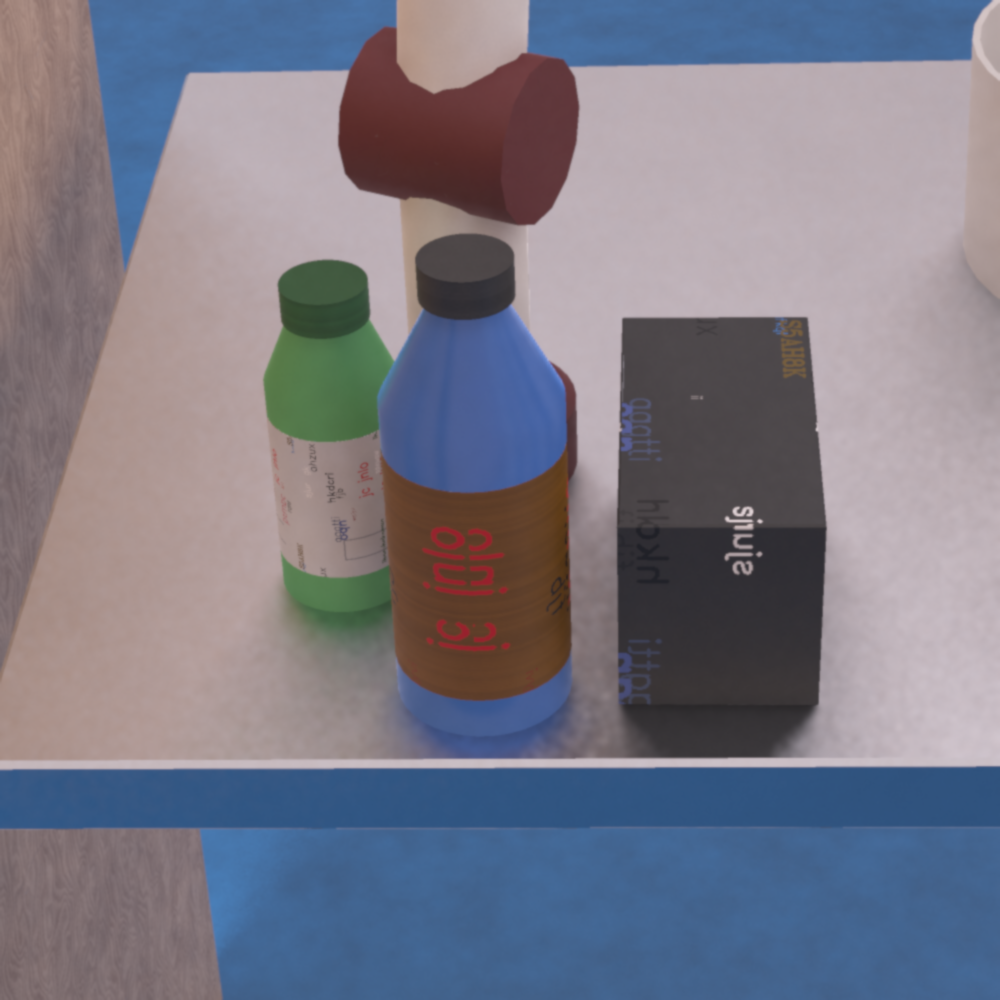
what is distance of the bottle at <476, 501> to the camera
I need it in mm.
790
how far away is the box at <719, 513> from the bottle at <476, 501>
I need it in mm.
81
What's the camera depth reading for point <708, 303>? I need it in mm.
1067
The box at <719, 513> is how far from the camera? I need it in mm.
815
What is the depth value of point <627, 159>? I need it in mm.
1176
